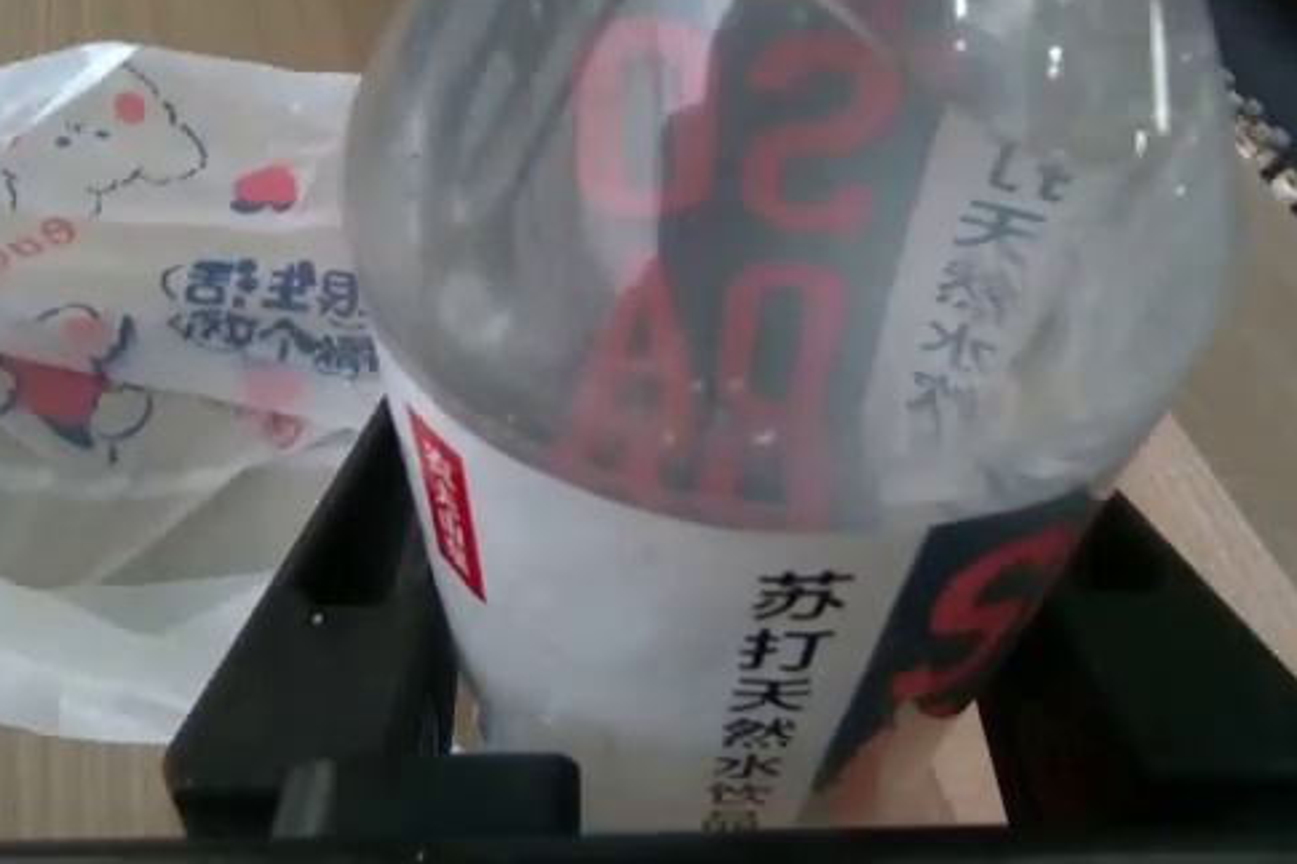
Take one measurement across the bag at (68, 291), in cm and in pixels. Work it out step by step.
True size ≈ 21.6 cm
Edge pixels: (68, 52), (68, 734)
Size in the image = 734 − 52 = 682 px
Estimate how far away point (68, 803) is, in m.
0.278
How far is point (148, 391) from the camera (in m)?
0.353
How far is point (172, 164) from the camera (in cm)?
33.7
